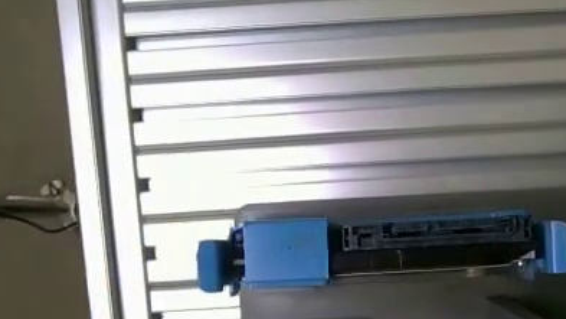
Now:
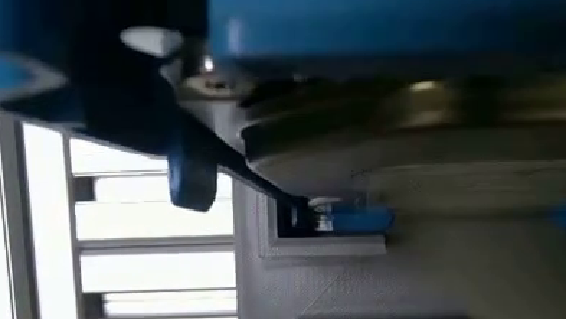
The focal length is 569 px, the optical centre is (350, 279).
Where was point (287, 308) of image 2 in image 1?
[269, 317]
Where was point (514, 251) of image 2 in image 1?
[393, 283]
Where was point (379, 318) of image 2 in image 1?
out of view
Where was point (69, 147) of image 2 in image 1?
[143, 231]
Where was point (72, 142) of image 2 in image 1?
[145, 227]
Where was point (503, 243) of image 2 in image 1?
[387, 278]
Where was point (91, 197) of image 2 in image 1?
[156, 258]
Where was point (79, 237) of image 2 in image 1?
[150, 281]
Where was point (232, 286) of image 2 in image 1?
[237, 306]
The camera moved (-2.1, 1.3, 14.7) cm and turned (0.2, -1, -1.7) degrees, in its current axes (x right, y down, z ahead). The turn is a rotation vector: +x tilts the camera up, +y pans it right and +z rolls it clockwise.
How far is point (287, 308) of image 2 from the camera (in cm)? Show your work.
In image 1: (269, 317)
Lens distortion: small
With the camera's turn undone = (269, 317) rotated by (-0.2, 1, 1.7) degrees = (278, 317)
Parallax in x = 278 − 287 = -9 px, too small to triangulate
Depth ≈ 18.2 cm
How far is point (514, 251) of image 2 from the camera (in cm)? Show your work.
In image 1: (393, 283)
Lens distortion: small
With the camera's turn undone = (393, 283) rotated by (-0.2, 1, 1.7) degrees = (403, 286)
Parallax in x = 403 − 514 = -111 px
Pixels from centre = 403 − 350 = 53 px
Depth = (focal length × move right − pixels from centre × move ahead) ÷ parallax = (569 × (-2.1) − 53 × 14.7) ÷ (-111) = (-1194.9 − 779.1) ÷ (-111) = -1974 ÷ (-111) = 17.8 cm
